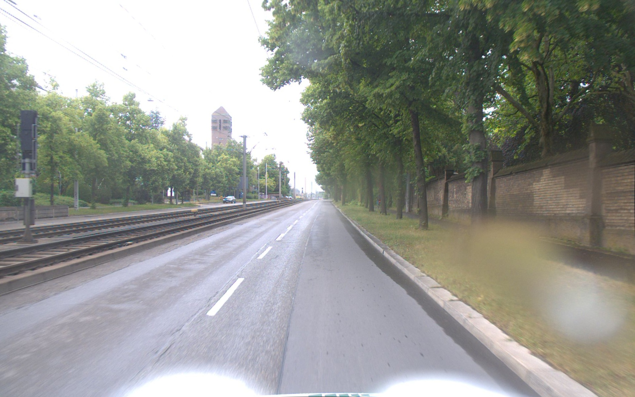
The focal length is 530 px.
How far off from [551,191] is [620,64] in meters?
4.78

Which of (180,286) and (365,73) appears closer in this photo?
(180,286)

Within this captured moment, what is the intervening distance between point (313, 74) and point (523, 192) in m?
8.85

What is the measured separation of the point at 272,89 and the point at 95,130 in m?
31.3

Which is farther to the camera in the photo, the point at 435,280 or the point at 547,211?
the point at 547,211

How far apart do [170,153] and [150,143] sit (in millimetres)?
2404

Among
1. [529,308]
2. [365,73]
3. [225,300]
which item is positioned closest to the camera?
[529,308]

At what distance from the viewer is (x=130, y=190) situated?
57.0 m

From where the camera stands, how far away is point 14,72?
3161cm

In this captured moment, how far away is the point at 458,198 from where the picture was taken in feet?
96.7

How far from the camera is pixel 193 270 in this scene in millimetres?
10879

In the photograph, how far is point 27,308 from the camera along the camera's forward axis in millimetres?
7021

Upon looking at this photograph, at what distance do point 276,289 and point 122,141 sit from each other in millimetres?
45334

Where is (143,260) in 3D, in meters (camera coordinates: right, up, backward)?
(-4.00, -1.40, -11.94)

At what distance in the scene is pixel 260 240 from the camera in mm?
18181

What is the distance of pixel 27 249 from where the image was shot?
42.7 ft

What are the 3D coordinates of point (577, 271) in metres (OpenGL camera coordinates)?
(4.60, -1.32, -9.64)

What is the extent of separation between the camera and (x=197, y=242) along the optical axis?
1680 cm

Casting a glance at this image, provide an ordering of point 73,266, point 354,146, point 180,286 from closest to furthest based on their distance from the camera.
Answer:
1. point 180,286
2. point 73,266
3. point 354,146

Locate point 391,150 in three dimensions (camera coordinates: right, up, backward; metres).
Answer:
(3.72, 2.31, -28.95)

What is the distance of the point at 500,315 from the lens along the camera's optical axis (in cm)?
619

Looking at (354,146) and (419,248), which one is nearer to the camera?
(419,248)

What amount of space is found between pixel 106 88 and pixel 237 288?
46.8 m
